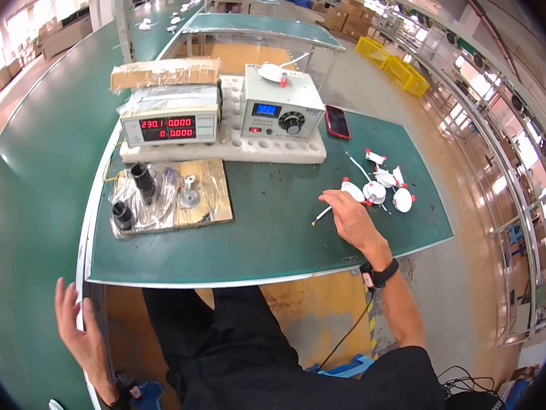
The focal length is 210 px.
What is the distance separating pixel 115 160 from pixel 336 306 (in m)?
1.32

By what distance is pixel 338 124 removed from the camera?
0.67 meters

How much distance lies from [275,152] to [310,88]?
19.8 cm

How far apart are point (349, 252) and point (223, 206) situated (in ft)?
1.03

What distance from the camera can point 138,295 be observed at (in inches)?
18.46

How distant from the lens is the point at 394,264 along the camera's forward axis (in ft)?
1.22

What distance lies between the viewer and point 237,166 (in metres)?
0.52

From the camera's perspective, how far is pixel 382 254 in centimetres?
37.8

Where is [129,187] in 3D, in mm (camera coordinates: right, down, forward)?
(-321, -37, 388)

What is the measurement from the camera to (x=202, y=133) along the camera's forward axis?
416mm

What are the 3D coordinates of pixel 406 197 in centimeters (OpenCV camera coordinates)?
(42.3, -2.1, 56.4)

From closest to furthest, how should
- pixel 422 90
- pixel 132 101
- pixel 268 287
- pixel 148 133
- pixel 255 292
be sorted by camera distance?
pixel 132 101 < pixel 148 133 < pixel 255 292 < pixel 268 287 < pixel 422 90

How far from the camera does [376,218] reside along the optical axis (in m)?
0.53

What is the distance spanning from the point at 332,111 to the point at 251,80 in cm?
38.9

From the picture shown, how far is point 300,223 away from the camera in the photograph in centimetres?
48.6

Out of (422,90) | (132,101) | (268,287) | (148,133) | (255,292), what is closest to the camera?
(132,101)

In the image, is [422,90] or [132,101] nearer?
[132,101]

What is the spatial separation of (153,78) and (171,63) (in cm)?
6.2

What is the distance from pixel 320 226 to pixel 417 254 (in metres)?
1.59

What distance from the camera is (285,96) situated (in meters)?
0.44

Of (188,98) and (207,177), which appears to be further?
(207,177)

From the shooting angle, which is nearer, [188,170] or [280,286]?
[188,170]

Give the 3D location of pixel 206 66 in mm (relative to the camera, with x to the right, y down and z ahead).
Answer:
(-158, -334, 408)
